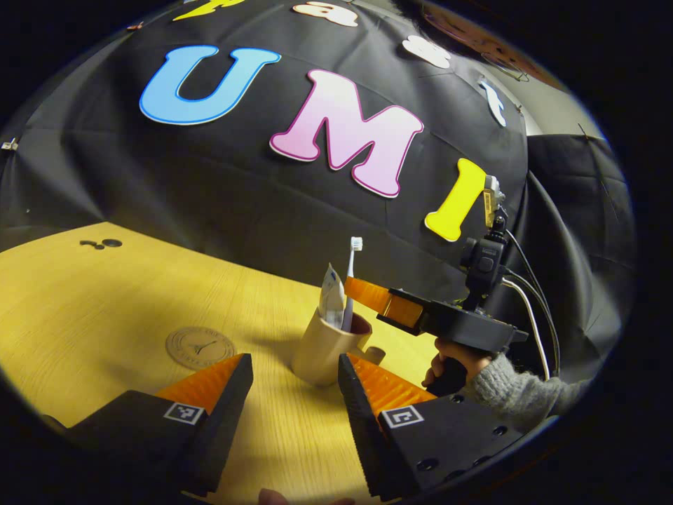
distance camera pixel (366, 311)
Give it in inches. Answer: Approximately 23.1 inches.
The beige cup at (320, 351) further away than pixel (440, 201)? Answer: no
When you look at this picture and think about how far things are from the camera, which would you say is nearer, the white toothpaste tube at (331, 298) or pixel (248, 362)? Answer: Pixel (248, 362) sits closer.
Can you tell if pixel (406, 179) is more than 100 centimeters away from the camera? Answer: no
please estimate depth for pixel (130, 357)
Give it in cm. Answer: Maybe 13.5 centimeters.
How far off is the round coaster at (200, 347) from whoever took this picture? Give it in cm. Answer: Estimated at 21.8 centimeters.
